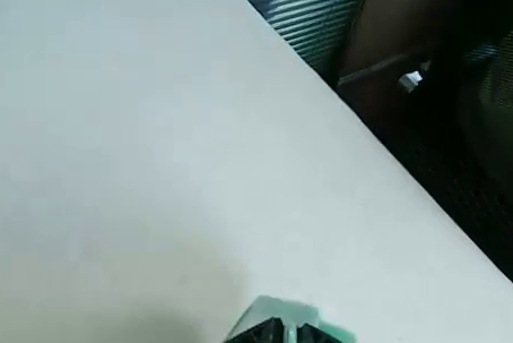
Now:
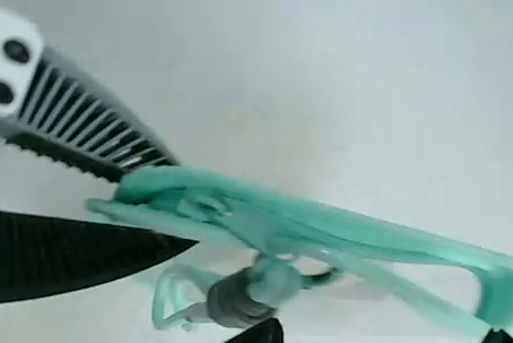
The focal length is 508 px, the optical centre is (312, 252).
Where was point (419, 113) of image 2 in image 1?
[263, 184]
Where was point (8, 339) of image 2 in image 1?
out of view
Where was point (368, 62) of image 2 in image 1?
[198, 159]
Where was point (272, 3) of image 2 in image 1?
[85, 142]
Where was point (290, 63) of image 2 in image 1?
[121, 188]
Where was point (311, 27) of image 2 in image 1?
[131, 149]
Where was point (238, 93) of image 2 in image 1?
[77, 234]
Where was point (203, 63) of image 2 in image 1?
[32, 221]
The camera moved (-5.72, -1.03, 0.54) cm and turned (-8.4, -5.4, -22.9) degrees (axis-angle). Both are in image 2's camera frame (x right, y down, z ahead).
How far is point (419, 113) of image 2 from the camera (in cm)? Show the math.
In image 1: (263, 184)
Lens distortion: small
Without the rotation = (263, 184) rotated by (8.4, 5.4, 22.9) degrees = (355, 104)
Parallax in x = 355 - 419 = -64 px
Pixels from centre = 355 - 312 = 43 px
Depth = (focal length * move right - pixels from centre * move ahead) / parallax = (508 * (-5.72) - 43 * 0.54) / (-64) = (-2905.76 - 23.22) / (-64) = -2928.98 / (-64) = 45.8 cm
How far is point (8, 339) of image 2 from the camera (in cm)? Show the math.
In image 1: out of view, so can't triangulate
Depth by eye ~ 29.7 cm
